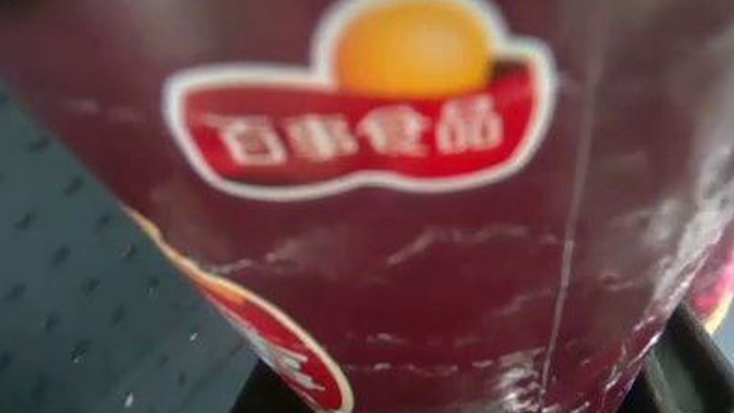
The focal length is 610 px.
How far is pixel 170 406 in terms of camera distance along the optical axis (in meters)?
0.381

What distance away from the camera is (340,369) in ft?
0.191

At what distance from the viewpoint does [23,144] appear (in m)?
0.276

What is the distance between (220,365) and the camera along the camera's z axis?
404mm

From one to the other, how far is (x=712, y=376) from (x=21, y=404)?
1.058 feet

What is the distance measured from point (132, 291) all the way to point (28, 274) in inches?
2.17

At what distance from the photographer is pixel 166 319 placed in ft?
1.183

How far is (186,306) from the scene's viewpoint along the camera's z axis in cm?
36.9

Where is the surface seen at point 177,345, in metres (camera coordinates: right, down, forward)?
(-0.111, 0.082, 0.372)

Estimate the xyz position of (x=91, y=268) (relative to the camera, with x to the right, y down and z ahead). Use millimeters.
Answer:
(-134, 31, 317)

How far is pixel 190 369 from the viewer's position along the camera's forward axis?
0.386 metres

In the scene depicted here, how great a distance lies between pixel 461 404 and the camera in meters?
0.061

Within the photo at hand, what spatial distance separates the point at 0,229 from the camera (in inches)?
10.93

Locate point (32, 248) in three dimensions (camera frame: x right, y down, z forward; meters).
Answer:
(-0.149, 0.019, 0.291)
